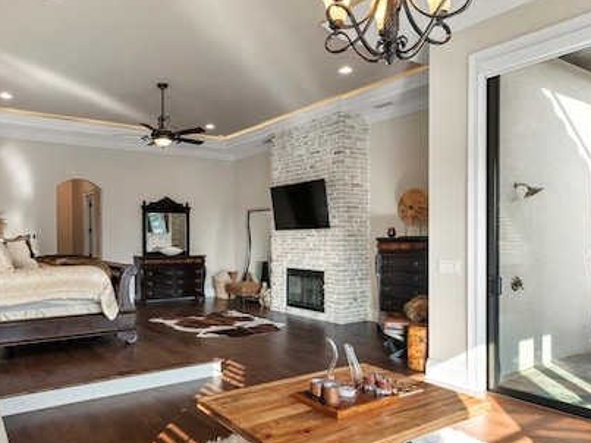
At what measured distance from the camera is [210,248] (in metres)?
9.26

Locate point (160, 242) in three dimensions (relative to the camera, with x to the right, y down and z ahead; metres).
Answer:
(-2.60, 0.41, 8.48)

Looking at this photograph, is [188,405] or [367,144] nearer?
[188,405]

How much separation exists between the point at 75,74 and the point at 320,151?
141 inches

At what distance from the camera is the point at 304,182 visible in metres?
7.08

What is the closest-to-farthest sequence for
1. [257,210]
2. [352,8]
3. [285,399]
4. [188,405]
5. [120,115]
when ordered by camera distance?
[285,399]
[188,405]
[352,8]
[120,115]
[257,210]

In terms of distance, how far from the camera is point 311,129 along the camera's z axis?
718 cm

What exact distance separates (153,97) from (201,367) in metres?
3.82

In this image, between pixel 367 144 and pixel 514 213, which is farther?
pixel 367 144

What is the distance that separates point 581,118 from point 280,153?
4.71m

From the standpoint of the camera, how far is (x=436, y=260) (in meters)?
4.06

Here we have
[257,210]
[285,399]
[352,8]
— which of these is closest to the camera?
[285,399]

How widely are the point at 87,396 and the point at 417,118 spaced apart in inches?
207

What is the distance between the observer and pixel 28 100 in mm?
5951

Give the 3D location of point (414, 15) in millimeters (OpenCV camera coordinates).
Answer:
(923, -1648, 3905)

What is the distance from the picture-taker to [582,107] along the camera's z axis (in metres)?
3.60

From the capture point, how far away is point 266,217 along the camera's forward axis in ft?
28.9

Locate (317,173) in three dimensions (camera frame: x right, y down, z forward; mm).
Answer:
(296, -715, 7081)

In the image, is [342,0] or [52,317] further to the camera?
[52,317]

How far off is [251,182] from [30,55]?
508 cm

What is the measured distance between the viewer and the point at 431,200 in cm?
411

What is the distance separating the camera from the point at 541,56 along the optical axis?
11.6 ft

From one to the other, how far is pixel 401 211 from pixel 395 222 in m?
0.34
